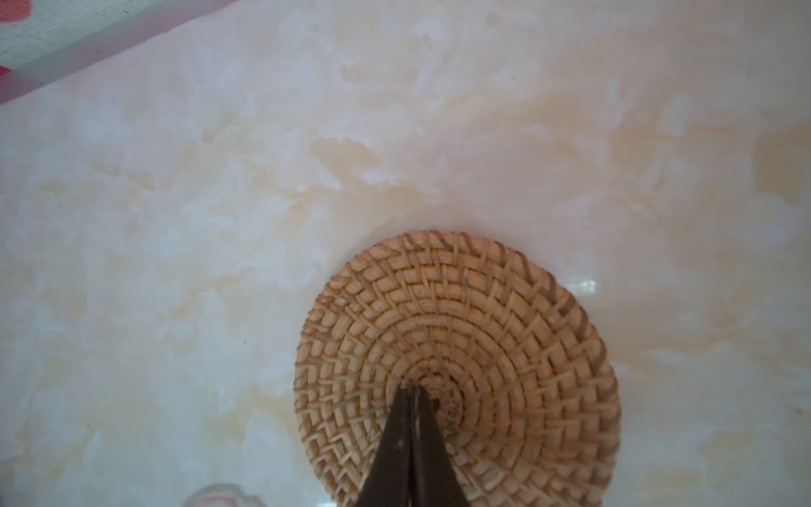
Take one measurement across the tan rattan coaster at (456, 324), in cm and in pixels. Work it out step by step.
Physical size ~ 10.5 cm
Edge pixels: (295, 368), (612, 368)
Size in pixels = 612 - 295 = 317 px
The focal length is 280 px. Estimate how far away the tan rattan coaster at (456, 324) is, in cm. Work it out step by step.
Depth = focal length * physical size / size in pixels = 280 * 10.5 / 317 = 9.3 cm
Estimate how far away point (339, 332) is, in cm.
10.1
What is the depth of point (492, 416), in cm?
8.9
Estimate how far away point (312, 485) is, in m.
0.110
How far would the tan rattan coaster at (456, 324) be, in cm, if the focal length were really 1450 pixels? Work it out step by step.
Depth = focal length * physical size / size in pixels = 1450 * 10.5 / 317 = 48.0 cm
